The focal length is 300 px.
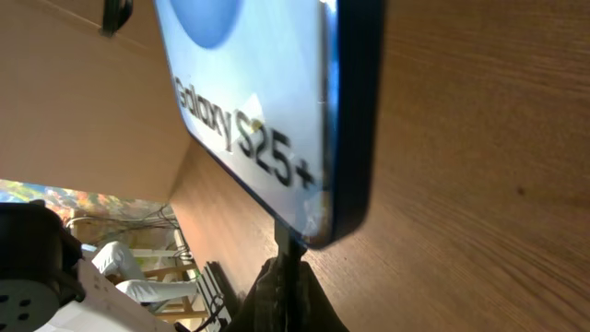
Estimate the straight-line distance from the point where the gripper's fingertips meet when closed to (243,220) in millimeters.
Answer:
506

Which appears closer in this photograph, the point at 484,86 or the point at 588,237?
the point at 588,237

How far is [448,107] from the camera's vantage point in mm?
339

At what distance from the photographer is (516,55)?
0.30m

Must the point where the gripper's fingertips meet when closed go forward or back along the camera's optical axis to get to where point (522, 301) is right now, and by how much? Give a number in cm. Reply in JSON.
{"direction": "forward", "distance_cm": 16.1}

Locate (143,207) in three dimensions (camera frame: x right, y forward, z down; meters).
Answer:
(-1.074, 2.148, 0.303)

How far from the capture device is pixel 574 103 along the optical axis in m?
0.26

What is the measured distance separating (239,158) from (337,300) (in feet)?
1.26

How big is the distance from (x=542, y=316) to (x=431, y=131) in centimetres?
19.9

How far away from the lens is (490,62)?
0.32m

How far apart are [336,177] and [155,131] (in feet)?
2.69

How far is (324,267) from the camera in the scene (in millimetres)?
420

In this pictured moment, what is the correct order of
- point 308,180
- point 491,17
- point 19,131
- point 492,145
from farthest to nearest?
point 19,131 → point 491,17 → point 492,145 → point 308,180

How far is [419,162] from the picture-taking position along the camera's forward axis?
1.149 ft

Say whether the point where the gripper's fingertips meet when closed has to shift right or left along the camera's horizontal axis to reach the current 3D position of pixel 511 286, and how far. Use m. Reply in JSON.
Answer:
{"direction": "right", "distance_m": 0.195}

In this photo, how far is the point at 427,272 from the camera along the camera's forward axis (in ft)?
1.04

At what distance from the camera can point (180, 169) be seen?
859 mm

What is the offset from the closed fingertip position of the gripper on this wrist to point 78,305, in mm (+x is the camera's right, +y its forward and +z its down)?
(-188, 166, 89)

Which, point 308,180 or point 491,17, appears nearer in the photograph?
point 308,180

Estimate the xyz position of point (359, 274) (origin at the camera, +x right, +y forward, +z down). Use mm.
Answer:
(85, 376, 138)

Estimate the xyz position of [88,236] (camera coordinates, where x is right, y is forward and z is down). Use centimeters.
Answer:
(-138.5, 201.0, 48.5)

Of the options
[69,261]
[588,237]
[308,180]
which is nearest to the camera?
[308,180]

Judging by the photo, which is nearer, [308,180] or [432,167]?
[308,180]

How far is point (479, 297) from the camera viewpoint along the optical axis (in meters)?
0.28

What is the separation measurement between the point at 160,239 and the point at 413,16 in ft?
7.44

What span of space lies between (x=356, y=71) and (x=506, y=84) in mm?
350

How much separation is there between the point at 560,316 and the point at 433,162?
0.552 feet
